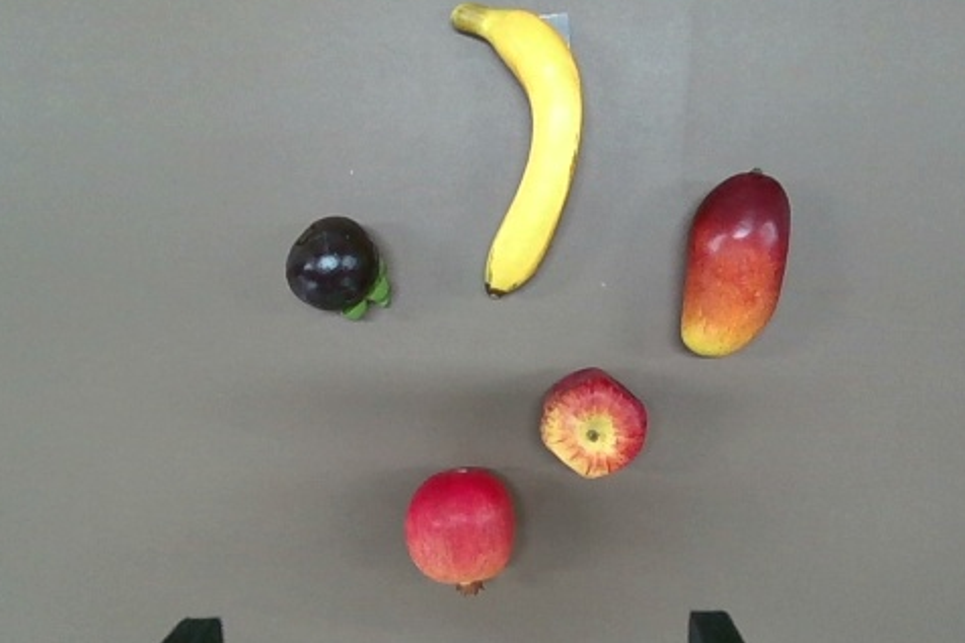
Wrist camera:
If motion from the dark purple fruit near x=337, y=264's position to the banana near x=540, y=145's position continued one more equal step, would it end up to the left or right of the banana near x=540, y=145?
Right.
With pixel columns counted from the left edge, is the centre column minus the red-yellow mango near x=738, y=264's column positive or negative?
Negative.
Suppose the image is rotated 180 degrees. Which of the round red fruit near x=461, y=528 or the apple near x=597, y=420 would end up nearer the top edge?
The round red fruit.
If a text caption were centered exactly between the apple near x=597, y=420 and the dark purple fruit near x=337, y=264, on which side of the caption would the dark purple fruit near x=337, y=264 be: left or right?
Left.
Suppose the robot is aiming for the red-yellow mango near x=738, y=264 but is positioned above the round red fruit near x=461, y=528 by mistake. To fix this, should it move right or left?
Right.
